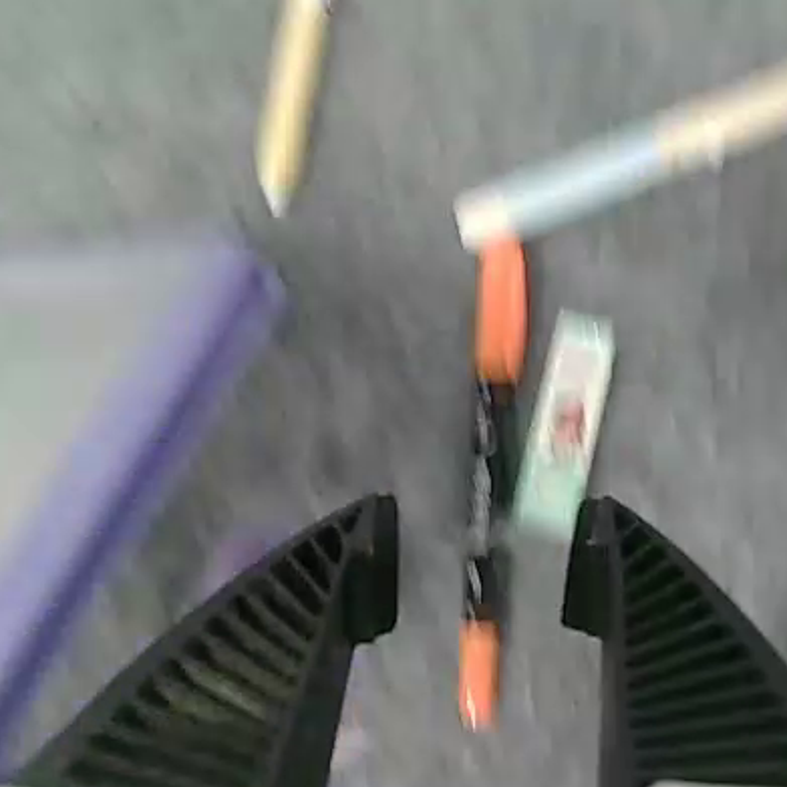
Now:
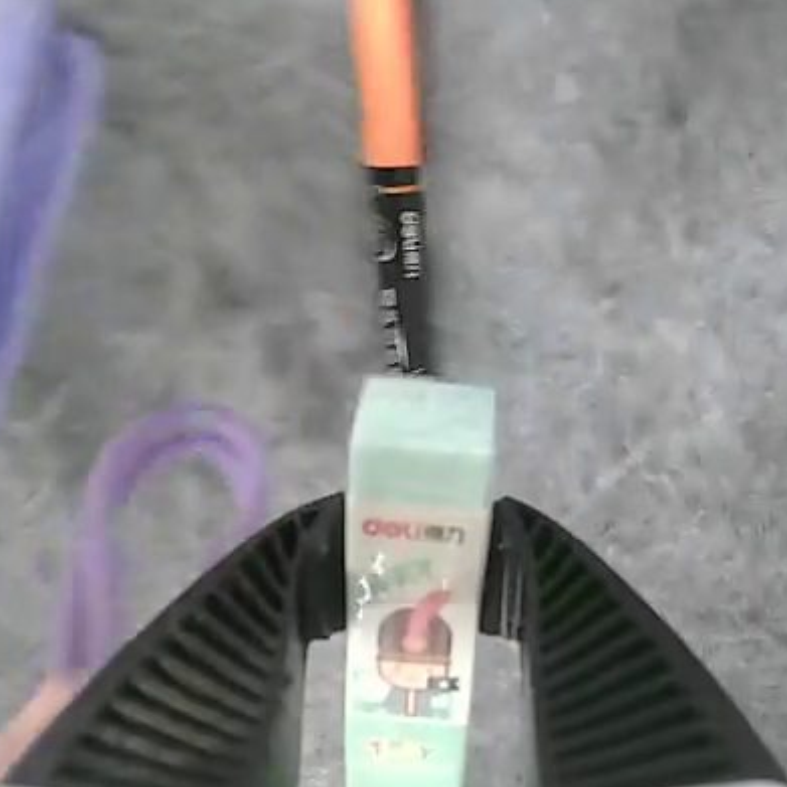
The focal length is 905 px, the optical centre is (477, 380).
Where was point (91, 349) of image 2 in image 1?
[224, 516]
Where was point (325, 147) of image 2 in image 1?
[435, 365]
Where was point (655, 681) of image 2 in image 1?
on the gripper
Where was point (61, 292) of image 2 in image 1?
[211, 468]
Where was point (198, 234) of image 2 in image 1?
[328, 426]
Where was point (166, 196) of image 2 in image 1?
[308, 395]
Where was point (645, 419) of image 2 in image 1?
hidden
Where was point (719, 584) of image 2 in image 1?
hidden
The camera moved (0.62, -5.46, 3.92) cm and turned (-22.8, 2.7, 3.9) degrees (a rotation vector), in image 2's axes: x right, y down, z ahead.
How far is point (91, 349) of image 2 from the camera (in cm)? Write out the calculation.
Match in image 1: (224, 516)
Lens distortion: small
Without the rotation = (224, 516) rotated by (22.8, -2.7, -3.9) degrees = (170, 169)
Disparity in y = 169 - 349 = -180 px
Pixels from centre = 169 - 380 = -211 px
Depth = (focal length * move down - pixels from centre * move ahead) / disparity = (905 * (-5.46) - (-211) * 3.92) / (-180) = (-4941.3 - (-827.12)) / (-180) = -4114.18 / (-180) = 22.9 cm
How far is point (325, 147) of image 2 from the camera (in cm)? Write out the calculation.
Match in image 1: (435, 365)
Lens distortion: small
Without the rotation = (435, 365) rotated by (22.8, -2.7, -3.9) degrees = (372, -14)
Disparity in y = -14 - 147 = -161 px
Pixels from centre = -14 - 380 = -394 px
Depth = (focal length * move down - pixels from centre * move ahead) / disparity = (905 * (-5.46) - (-394) * 3.92) / (-161) = (-4941.3 - (-1544.48)) / (-161) = -3396.82 / (-161) = 21.1 cm
